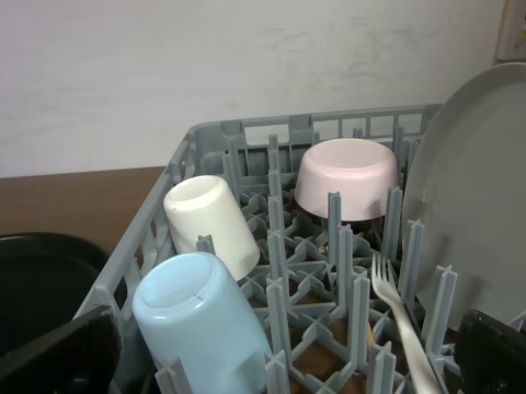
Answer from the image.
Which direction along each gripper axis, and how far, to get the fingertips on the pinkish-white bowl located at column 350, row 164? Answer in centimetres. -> 6.0cm to the right; 4.8cm down; 26.4cm forward
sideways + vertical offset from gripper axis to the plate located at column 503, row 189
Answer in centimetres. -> 14.7cm to the right; 2.6cm down
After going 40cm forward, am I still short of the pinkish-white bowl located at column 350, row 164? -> no
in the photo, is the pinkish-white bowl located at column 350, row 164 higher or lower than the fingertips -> higher
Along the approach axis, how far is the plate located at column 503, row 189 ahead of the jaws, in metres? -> around 0.151m
